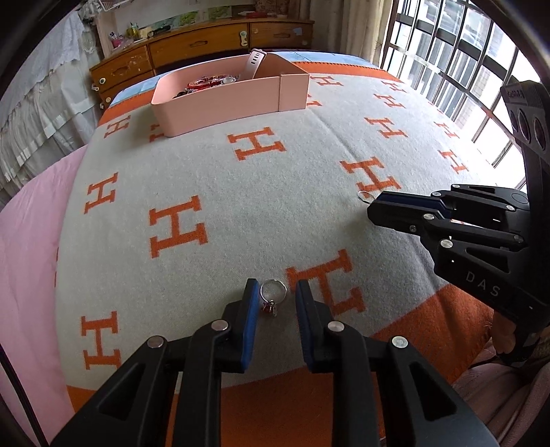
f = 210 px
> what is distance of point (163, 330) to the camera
Somewhere near 112 millimeters.
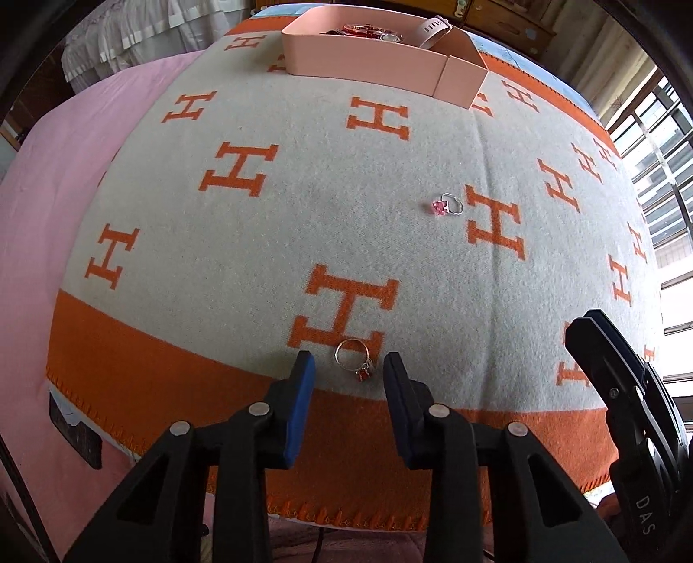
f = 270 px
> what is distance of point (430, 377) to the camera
Somewhere near 124 millimeters.
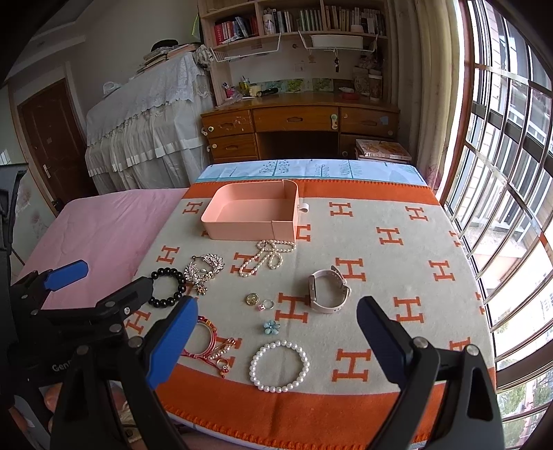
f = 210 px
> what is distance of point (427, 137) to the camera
Somewhere near 599 millimeters.
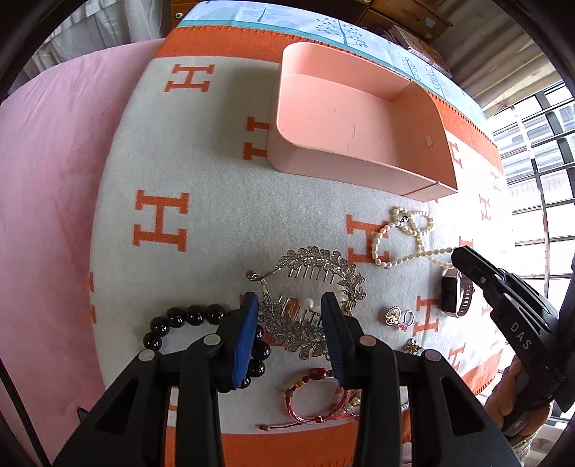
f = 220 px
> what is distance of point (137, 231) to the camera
Somewhere near 142 millimeters.
